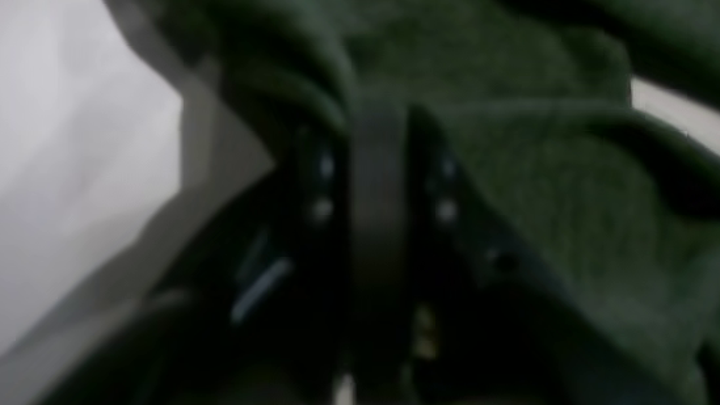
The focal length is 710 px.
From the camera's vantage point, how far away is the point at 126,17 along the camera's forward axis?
0.109 meters

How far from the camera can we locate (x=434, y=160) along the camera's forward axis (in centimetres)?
10.2

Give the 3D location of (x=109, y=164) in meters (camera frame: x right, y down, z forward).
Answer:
(-0.038, -0.006, 0.108)

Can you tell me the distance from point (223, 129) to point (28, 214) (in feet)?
0.102

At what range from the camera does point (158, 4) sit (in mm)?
108

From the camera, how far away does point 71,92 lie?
0.347ft

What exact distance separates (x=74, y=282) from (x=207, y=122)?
0.031 metres

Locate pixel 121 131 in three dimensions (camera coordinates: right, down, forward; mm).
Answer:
(-37, -11, 109)

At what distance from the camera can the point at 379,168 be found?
0.103 meters

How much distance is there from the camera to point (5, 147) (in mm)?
101

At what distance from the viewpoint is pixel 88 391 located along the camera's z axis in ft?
0.214

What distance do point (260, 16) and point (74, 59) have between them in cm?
2.8

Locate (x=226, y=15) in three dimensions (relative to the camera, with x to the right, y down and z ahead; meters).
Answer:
(-0.020, -0.029, 0.108)

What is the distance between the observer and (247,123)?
11.4 cm

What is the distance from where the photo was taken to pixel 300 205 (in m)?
0.094
